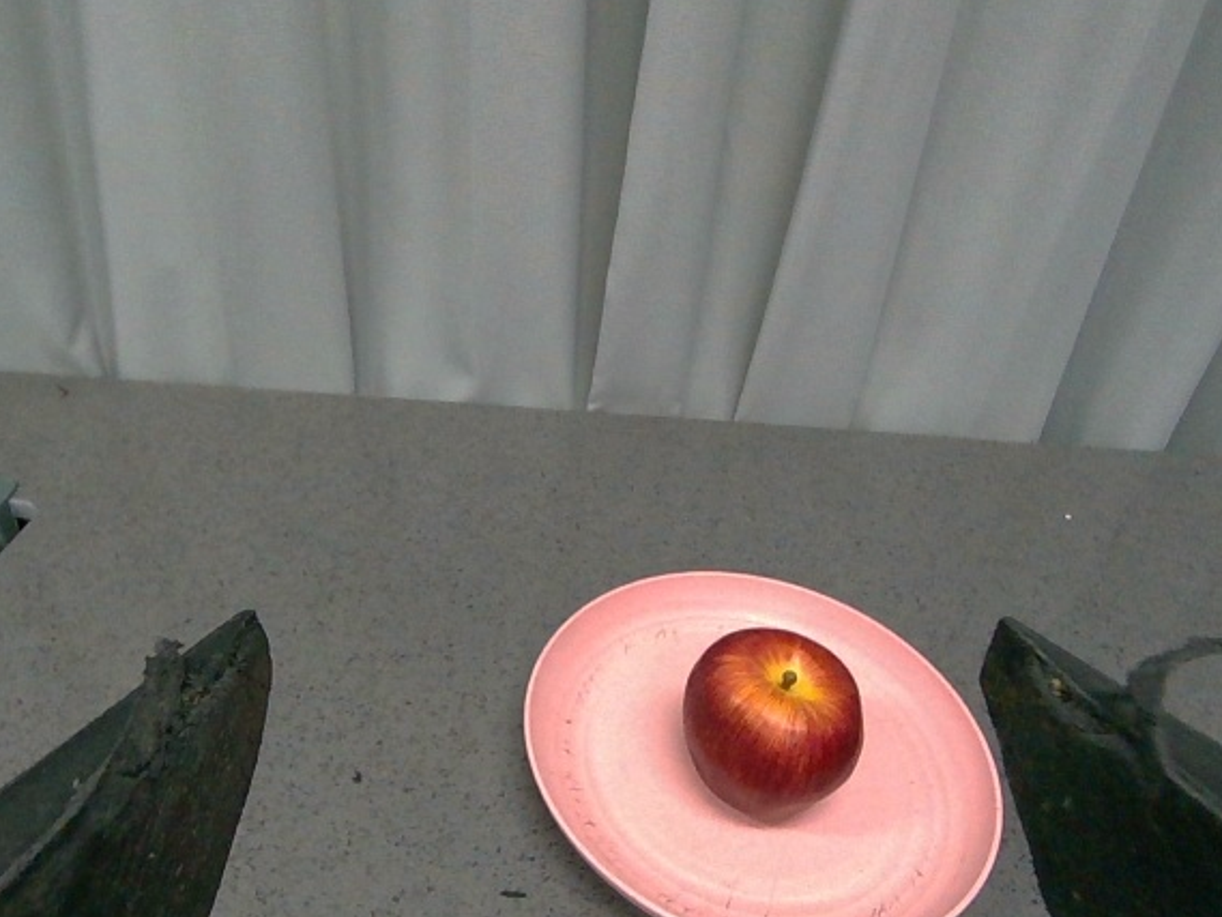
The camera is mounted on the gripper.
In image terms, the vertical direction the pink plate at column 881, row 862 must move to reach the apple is up.
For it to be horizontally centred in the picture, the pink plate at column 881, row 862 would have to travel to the left.
